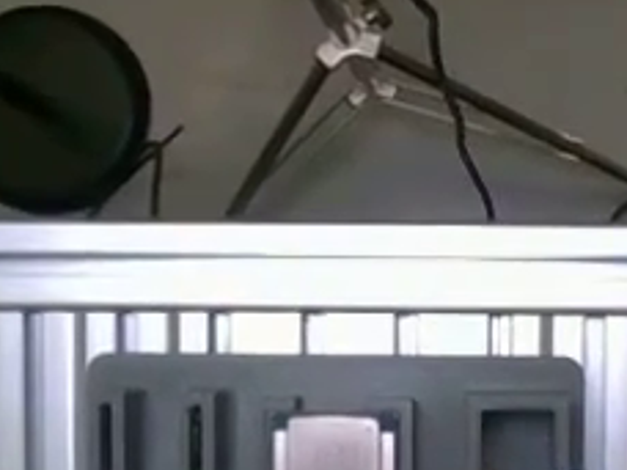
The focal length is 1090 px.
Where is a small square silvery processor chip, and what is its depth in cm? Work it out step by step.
Position in the image: (331, 460)
Opposite edges: (273, 468), (394, 468)
Apparent size = 394 - 273 = 121 px
Physical size ≈ 4.9 cm
Depth = focal length × physical size / apparent size = 1090 × 4.9 / 121 = 44.1 cm
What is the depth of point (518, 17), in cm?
126.6
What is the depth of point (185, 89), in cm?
125.1
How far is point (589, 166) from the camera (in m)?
1.256
